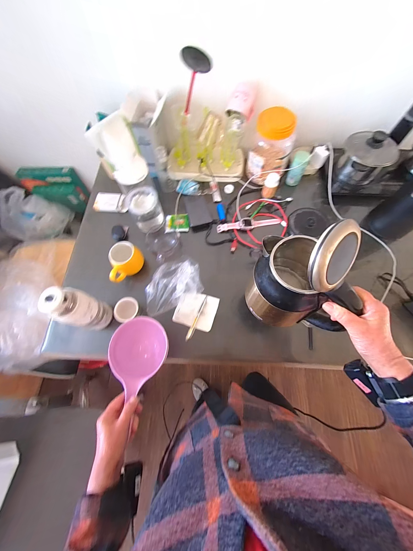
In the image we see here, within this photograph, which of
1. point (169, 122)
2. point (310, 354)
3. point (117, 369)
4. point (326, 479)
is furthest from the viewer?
point (169, 122)

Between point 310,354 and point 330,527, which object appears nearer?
point 330,527

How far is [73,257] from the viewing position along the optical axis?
2.337ft

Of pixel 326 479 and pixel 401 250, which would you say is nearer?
pixel 326 479

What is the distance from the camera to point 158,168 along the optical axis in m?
0.729

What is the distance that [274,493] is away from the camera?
18.6 centimetres

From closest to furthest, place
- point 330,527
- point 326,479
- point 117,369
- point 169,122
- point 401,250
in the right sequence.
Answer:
point 330,527
point 326,479
point 117,369
point 401,250
point 169,122

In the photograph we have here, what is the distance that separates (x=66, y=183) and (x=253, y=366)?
145.1cm

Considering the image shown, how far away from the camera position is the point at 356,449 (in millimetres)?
1029

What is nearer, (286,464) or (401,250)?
(286,464)

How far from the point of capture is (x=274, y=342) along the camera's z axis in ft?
2.001

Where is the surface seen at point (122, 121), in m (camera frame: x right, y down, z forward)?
(-0.231, -0.426, 0.555)

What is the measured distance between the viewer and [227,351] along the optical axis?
2.033ft

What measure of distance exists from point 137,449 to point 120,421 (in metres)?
0.966

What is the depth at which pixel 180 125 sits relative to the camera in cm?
74.1

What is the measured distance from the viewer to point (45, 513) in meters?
0.686

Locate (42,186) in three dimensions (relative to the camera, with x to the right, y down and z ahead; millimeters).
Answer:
(-821, -444, 1001)

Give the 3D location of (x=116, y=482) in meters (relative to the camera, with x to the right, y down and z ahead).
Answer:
(-0.152, 0.349, 0.338)

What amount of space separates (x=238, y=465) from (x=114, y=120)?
0.758 meters

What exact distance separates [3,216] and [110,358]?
3.588ft

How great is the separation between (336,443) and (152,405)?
1026 mm

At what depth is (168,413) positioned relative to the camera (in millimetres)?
1110

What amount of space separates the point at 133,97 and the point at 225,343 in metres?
0.868
